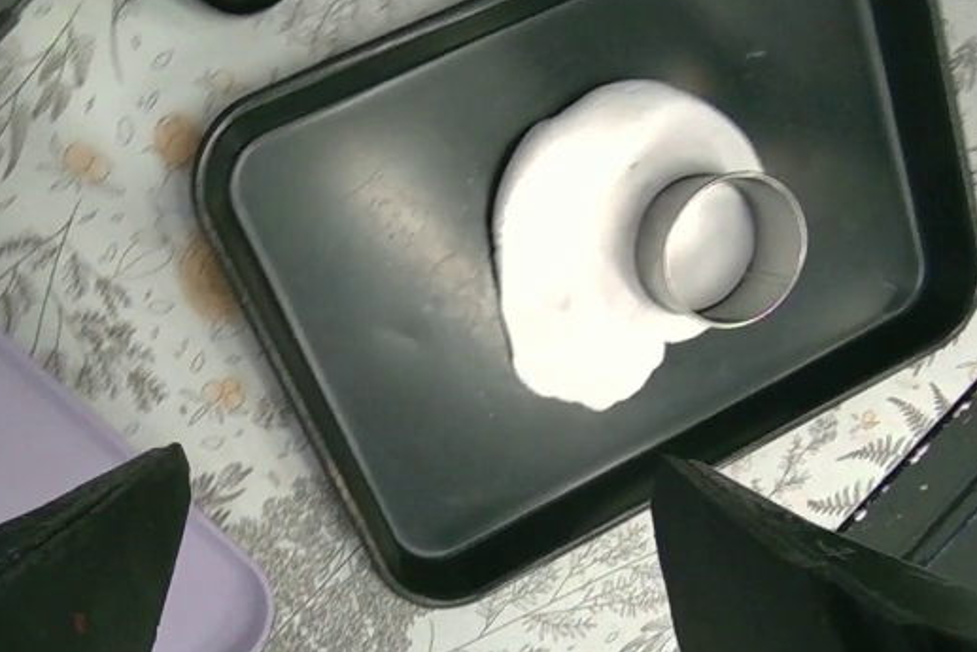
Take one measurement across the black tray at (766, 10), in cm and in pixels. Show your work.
Actual size: about 34.0 cm
Opposite edges: (286, 384), (943, 60)
Apparent size = sqrt((943 - 286)^2 + (384 - 60)^2) = 733 px
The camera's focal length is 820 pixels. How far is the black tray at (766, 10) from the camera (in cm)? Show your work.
Distance = focal length * actual size / apparent size = 820 * 34.0 / 733 = 38.0 cm
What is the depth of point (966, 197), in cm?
39.7
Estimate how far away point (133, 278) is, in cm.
33.1
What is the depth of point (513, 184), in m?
0.350
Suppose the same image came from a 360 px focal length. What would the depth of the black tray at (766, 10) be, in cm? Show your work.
Distance = focal length * actual size / apparent size = 360 * 34.0 / 733 = 16.7 cm
